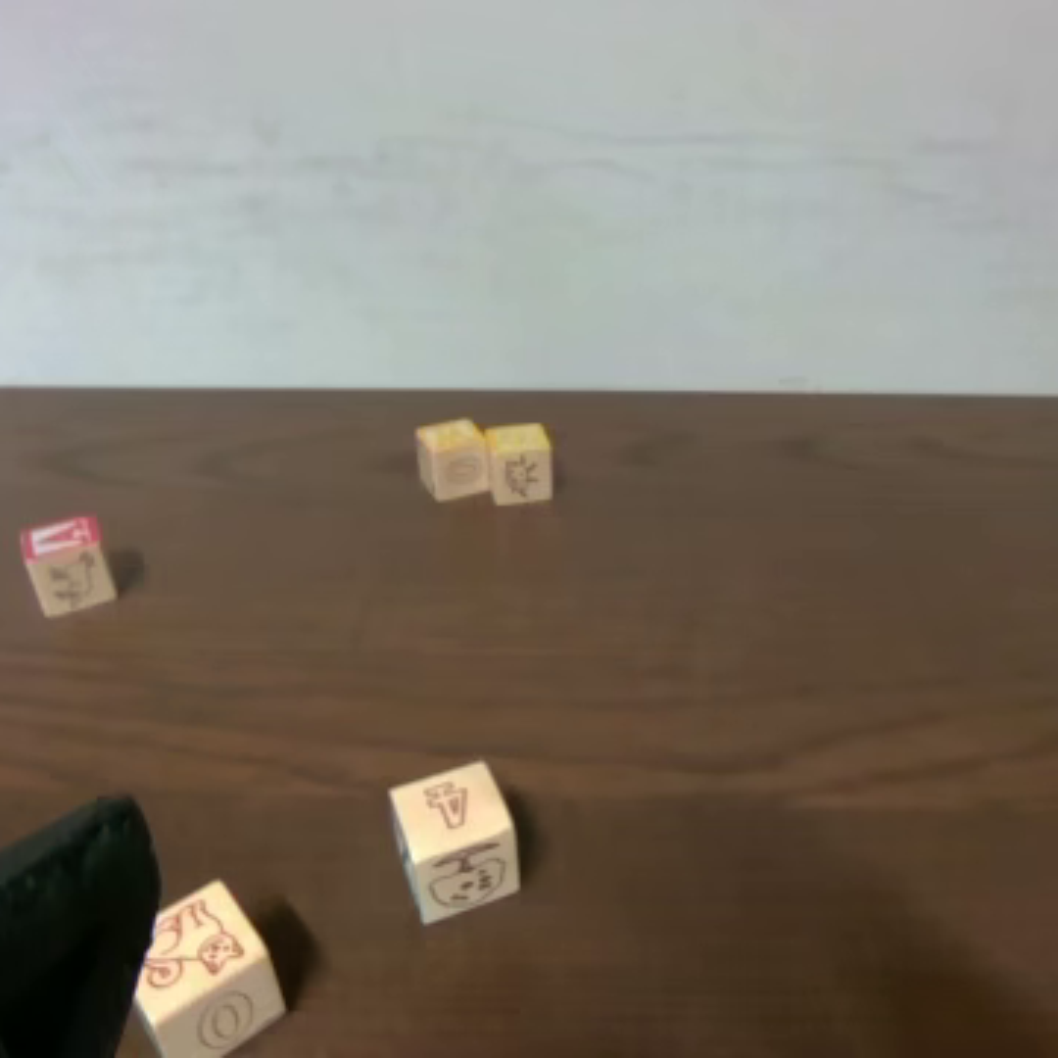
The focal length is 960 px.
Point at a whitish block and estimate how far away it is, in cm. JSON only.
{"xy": [454, 833], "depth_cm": 27.2}
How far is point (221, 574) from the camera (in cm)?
43.4
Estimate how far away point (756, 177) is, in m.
0.518
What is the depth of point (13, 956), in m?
0.074
